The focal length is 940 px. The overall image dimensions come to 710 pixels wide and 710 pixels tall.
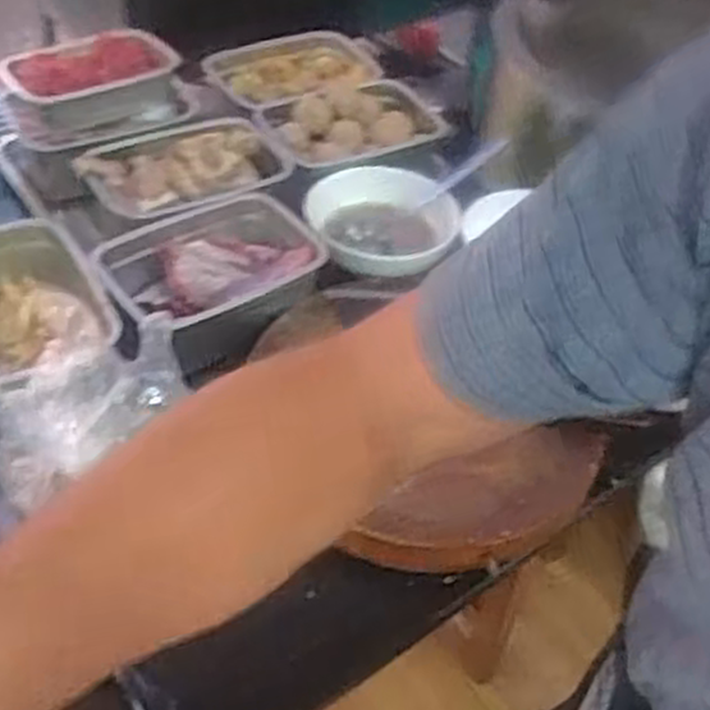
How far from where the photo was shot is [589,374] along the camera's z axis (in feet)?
1.062

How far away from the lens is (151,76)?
1063 millimetres

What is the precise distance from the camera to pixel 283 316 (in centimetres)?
89.9

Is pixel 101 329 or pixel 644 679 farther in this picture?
pixel 101 329

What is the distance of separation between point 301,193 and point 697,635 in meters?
0.770

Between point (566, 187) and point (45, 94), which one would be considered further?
point (45, 94)

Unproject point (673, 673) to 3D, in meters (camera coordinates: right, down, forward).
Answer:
(0.111, 0.111, 0.329)

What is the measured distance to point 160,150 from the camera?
101.7cm

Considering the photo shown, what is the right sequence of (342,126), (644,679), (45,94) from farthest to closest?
1. (342,126)
2. (45,94)
3. (644,679)

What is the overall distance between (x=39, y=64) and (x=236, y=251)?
0.295 metres

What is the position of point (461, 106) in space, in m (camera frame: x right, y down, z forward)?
(0.317, -0.741, 2.789)

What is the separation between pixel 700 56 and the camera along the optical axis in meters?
0.292

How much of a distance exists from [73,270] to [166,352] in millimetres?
168

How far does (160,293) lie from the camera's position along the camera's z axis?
90.9 centimetres

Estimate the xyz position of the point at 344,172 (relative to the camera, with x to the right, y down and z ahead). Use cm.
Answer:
(-1.1, -20.2, 103.8)

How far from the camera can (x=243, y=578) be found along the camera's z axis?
37.9 centimetres

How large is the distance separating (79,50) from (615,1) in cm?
83.1

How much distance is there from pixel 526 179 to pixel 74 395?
564 mm

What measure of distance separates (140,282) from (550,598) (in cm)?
80.7

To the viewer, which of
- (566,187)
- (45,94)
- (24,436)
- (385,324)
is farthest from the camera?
(45,94)

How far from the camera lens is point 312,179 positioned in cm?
101.7

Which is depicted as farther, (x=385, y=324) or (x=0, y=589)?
(x=385, y=324)

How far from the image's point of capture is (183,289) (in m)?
0.918
